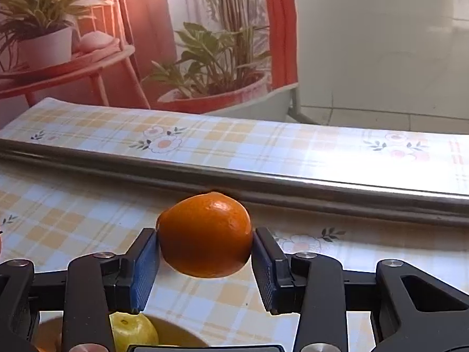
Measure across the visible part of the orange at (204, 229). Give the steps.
Actual span ≈ 3.1 cm
Endpoints: (198, 195), (213, 277)
Span in the image = √((213 - 198)² + (277 - 195)²) = 83 px
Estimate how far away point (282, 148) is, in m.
0.427
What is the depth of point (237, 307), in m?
0.262
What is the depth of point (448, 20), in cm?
109.2
